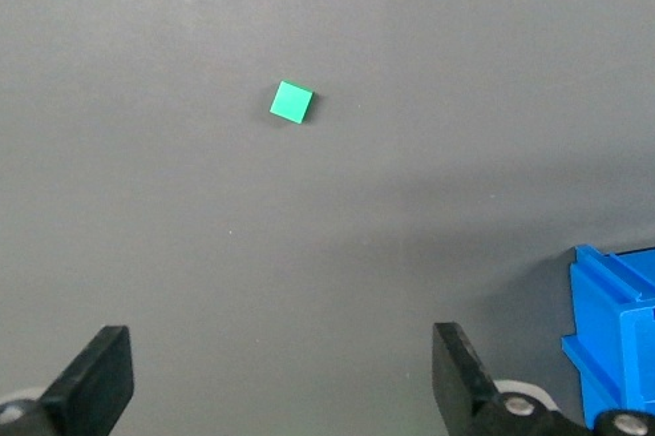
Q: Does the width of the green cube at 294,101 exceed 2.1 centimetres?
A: yes
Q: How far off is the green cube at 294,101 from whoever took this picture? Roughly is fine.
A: The depth is 55 centimetres.
